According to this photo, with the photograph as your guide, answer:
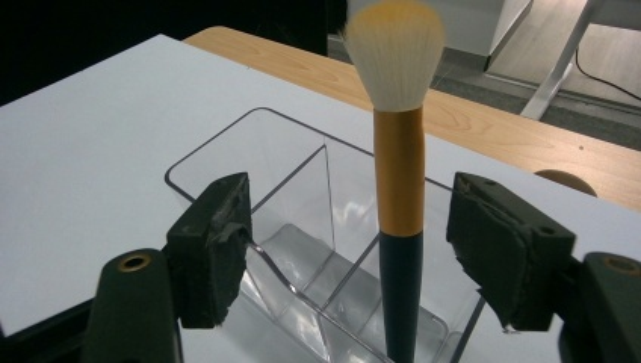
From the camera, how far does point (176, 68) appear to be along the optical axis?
0.415 meters

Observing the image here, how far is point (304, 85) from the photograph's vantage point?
404 millimetres

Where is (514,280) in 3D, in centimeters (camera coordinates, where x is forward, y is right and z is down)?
(7.0, 4.2, 2.1)

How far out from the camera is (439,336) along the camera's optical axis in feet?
0.587

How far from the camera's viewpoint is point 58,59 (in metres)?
0.797

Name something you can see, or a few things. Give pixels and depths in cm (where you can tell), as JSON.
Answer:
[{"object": "clear divided organizer", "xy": [301, 227]}, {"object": "makeup brush", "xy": [399, 188], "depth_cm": 11.2}]

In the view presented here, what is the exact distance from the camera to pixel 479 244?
84 mm

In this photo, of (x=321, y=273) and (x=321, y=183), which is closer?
(x=321, y=183)

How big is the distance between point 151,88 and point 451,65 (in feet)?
5.017

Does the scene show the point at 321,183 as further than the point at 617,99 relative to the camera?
No

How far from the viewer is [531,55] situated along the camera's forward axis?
62.31 inches

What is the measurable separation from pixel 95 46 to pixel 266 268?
1019 mm

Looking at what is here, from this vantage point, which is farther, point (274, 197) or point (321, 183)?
point (321, 183)

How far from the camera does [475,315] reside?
0.099 metres

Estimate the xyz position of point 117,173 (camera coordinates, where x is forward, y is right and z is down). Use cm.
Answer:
(29.3, -18.2, -0.7)

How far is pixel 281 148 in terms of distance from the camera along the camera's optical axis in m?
0.175

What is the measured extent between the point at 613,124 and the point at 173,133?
1561 mm

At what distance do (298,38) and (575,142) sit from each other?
1280mm
